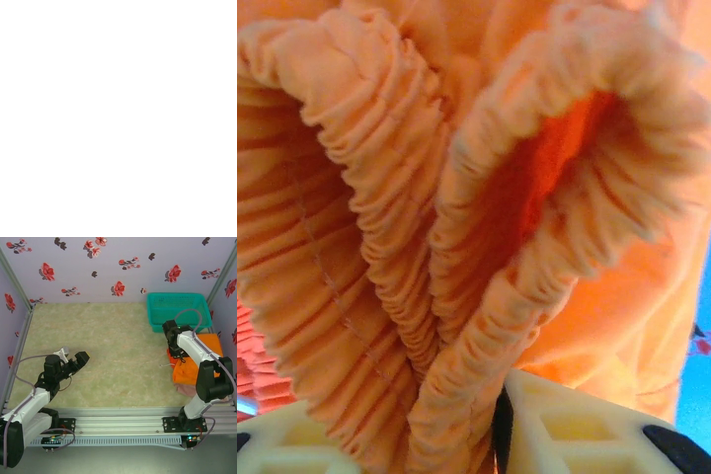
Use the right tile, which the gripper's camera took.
Pointing the fingers straight at the orange shorts at (417, 248) calls for a shift of one centimetre left and four centimetres up.
